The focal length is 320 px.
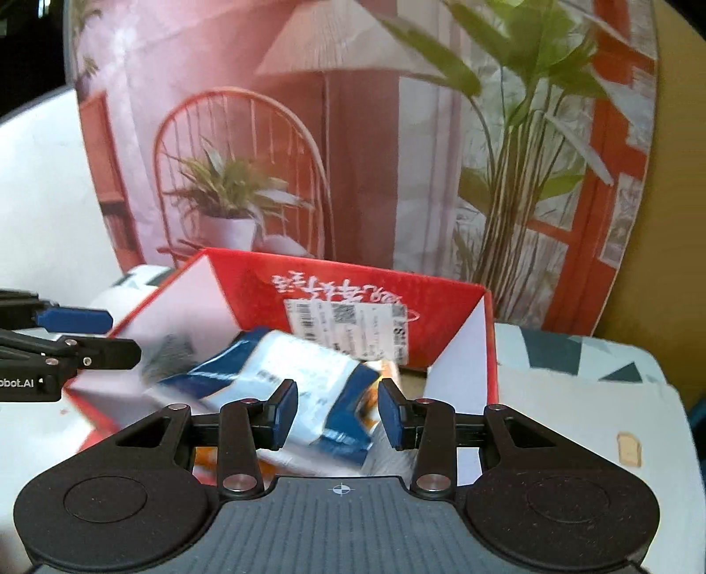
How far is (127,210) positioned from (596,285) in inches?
41.72

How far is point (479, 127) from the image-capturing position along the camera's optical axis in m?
0.383

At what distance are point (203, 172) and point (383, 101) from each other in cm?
37.5

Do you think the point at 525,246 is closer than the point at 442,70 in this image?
No

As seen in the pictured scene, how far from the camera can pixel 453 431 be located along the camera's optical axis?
76 millimetres

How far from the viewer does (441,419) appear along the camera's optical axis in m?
0.083

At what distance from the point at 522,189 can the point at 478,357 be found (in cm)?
31.6

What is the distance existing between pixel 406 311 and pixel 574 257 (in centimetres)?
33.7

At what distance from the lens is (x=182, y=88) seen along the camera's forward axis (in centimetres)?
47.5

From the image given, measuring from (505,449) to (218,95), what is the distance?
2.051ft

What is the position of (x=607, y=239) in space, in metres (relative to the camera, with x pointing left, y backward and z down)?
(-0.420, -0.382, -0.106)

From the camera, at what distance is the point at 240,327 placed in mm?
416

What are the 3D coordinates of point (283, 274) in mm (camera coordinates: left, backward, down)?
(57, -341, -33)

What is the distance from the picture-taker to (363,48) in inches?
14.30

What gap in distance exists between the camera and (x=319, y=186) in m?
0.524

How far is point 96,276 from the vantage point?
1.004m

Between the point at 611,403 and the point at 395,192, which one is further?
the point at 395,192

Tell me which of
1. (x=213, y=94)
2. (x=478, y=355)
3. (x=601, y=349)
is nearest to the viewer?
(x=478, y=355)

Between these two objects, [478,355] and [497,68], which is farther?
[497,68]

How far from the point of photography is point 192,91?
18.65 inches

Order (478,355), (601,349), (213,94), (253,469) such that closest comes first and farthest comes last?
1. (253,469)
2. (478,355)
3. (601,349)
4. (213,94)

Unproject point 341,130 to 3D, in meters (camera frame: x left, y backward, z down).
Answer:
(-0.004, -0.453, -0.269)

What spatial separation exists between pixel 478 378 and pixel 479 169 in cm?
33.7
